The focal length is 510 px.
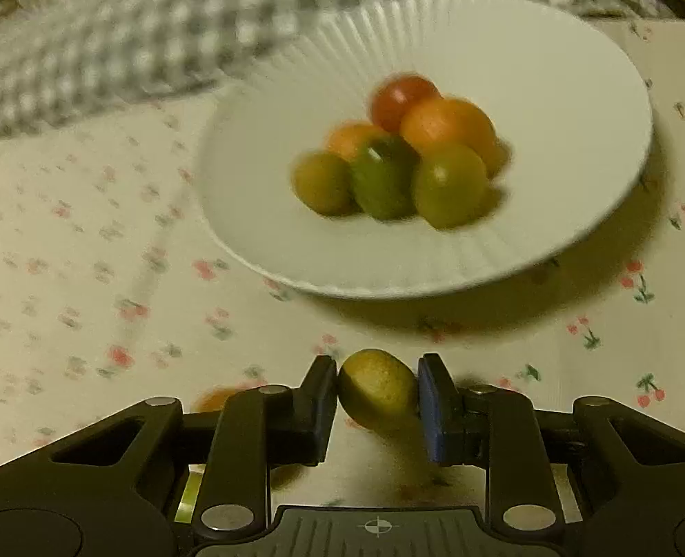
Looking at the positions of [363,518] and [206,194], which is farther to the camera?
[206,194]

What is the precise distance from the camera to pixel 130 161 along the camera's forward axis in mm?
332

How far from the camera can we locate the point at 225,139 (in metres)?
0.252

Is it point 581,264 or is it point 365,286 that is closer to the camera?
point 365,286

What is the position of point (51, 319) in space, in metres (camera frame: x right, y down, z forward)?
(-0.170, 0.026, 0.267)

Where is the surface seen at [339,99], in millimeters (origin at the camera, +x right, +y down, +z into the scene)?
(-3, -99, 275)

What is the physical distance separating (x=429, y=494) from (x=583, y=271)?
105 millimetres

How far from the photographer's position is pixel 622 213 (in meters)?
0.199

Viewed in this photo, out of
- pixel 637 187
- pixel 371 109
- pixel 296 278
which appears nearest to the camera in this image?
pixel 296 278

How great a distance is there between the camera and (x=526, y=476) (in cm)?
6.7

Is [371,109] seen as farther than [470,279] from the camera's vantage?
Yes

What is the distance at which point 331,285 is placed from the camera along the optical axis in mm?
175

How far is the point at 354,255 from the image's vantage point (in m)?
0.201

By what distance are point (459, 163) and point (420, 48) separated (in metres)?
0.123

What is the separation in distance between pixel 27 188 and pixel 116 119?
0.098m

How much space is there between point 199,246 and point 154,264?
2.8 cm

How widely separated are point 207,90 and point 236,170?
14.4 centimetres

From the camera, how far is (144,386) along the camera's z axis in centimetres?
22.2

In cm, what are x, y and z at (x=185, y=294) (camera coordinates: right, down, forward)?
(-7.7, 0.8, 24.6)

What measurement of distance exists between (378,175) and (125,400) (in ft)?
0.500

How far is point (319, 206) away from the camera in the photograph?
0.220 metres

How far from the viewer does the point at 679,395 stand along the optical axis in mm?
150

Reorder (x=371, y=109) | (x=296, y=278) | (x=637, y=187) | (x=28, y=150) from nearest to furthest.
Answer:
(x=296, y=278) < (x=637, y=187) < (x=371, y=109) < (x=28, y=150)
